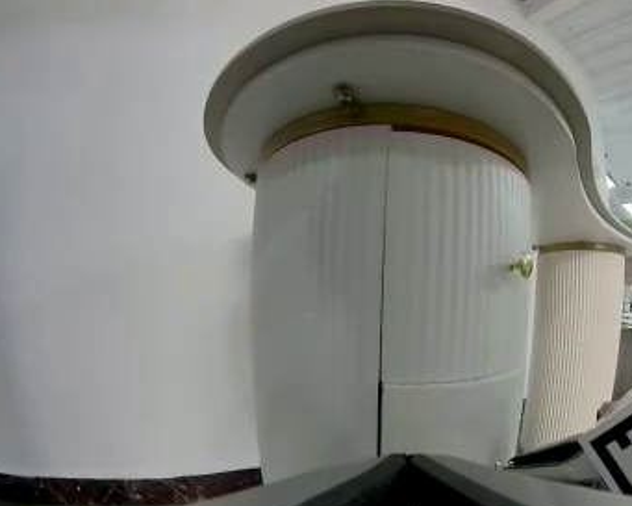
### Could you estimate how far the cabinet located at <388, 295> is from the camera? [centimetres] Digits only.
22.0

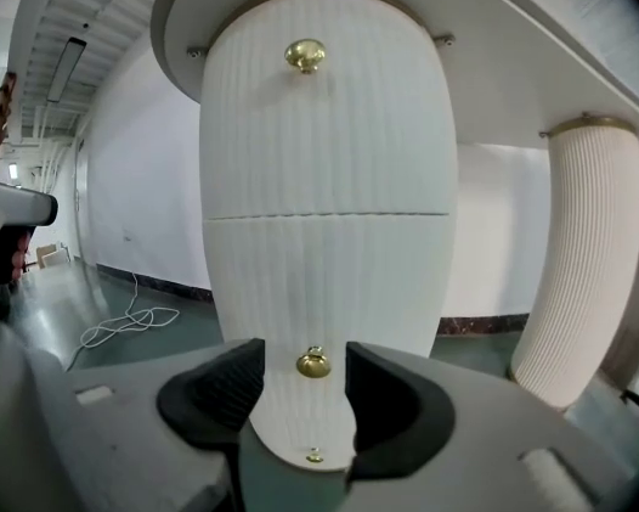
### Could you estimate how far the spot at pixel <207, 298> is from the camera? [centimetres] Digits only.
90.3

